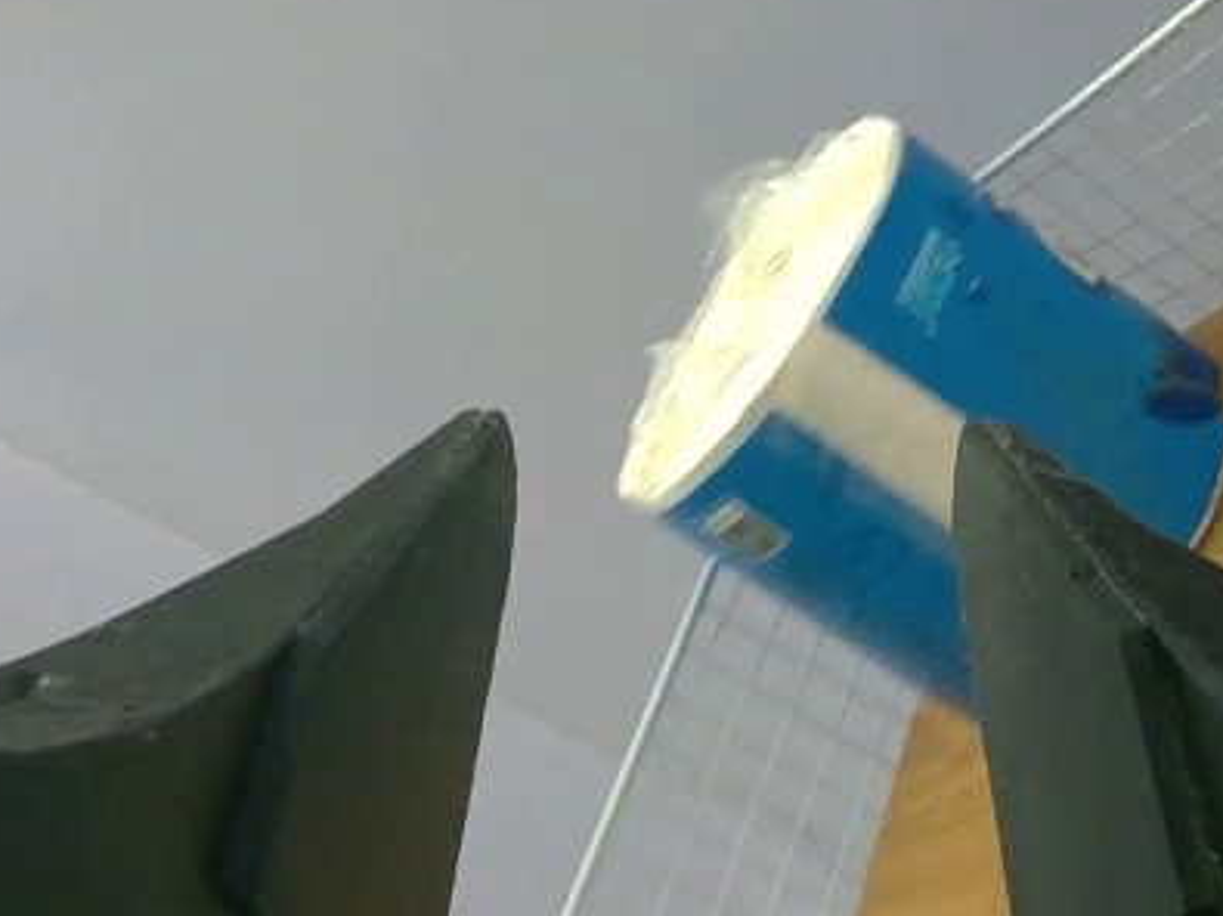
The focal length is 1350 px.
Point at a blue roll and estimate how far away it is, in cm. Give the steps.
Pixel: (911, 369)
Endpoints: (811, 617), (1048, 247)
Apparent size = sqrt((1048 - 811)^2 + (617 - 247)^2) = 439 px
Real size: about 9.6 cm
Depth = focal length * real size / apparent size = 1350 * 9.6 / 439 = 29.5 cm
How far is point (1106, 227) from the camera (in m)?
0.350
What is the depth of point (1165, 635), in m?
0.084
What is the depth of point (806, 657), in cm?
35.0
